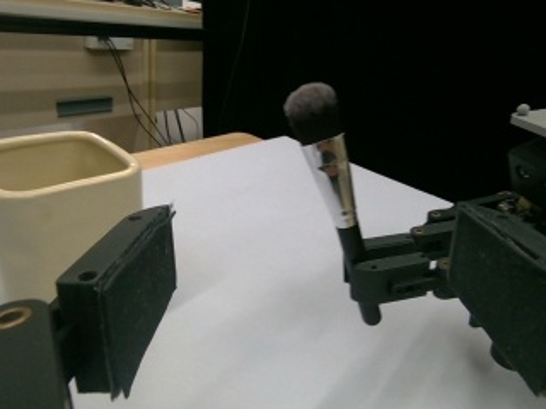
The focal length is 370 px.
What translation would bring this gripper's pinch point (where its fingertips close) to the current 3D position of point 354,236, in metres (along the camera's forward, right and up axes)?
(0.070, 0.030, -0.009)

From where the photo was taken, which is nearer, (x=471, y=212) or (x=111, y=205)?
(x=471, y=212)

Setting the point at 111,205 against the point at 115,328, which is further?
the point at 111,205

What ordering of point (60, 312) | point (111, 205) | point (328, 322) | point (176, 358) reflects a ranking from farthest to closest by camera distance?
1. point (328, 322)
2. point (176, 358)
3. point (111, 205)
4. point (60, 312)

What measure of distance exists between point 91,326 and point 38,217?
5.79 inches

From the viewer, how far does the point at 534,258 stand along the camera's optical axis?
70 mm

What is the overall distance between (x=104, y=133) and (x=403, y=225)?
1.777 m

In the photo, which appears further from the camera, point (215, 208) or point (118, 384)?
point (215, 208)

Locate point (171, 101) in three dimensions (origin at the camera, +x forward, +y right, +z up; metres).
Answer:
(1.664, -0.459, 0.467)

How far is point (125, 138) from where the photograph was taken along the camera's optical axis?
1759 mm

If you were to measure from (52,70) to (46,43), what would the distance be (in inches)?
3.49

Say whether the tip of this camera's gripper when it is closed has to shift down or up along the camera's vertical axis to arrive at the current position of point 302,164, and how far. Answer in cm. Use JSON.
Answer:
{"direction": "up", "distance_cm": 6.7}

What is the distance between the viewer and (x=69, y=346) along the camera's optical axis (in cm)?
6.3

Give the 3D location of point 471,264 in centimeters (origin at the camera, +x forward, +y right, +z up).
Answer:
(8.7, 4.7, -1.4)

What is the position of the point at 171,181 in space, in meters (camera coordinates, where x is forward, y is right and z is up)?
(0.449, -0.124, 0.028)

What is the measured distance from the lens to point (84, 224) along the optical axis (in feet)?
0.664

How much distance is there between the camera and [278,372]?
0.235m

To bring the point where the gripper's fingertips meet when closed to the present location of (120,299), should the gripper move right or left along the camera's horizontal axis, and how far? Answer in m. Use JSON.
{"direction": "left", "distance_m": 0.039}

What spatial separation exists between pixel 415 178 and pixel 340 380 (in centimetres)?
86.2

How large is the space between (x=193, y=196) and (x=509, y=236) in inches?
14.72

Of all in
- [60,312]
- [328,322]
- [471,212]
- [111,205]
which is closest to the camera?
[60,312]

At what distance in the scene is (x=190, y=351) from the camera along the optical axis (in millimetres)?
239

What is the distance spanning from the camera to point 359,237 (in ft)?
0.607

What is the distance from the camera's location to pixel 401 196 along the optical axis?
20.06 inches

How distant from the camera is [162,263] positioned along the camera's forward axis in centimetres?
9.1

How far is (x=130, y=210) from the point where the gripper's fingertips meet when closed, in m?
0.146

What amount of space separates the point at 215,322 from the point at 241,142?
444 millimetres
